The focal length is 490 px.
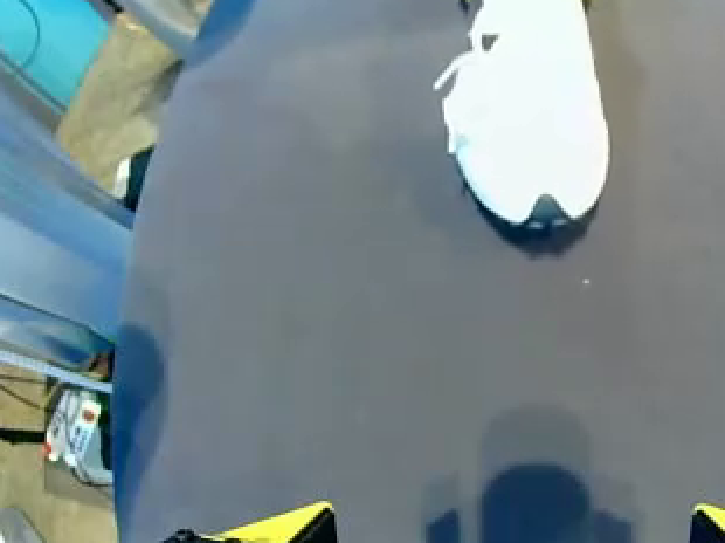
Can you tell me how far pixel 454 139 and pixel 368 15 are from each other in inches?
9.25

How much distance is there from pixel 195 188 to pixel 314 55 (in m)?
0.17

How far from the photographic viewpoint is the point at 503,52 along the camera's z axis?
10.90 inches

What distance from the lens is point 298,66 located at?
17.79 inches

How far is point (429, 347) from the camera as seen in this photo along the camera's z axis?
31.6cm

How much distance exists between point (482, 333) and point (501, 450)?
76 millimetres

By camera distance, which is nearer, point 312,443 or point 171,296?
point 312,443

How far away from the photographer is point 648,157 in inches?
12.07

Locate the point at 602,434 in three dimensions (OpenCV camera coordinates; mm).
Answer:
(142, 98, 259)

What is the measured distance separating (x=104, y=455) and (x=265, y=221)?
2.781 ft

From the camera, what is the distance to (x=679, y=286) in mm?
270

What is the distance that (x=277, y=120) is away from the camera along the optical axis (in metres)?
0.43

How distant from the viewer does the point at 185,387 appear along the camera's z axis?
37.5cm

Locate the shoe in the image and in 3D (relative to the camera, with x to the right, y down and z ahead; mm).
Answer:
(525,87), at (90, -112, 269)

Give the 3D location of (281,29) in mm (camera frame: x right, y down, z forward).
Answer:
(-103, -258, 486)

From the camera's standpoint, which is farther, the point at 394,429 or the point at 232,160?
the point at 232,160

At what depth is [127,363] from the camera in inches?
16.03

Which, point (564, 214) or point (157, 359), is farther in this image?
point (157, 359)
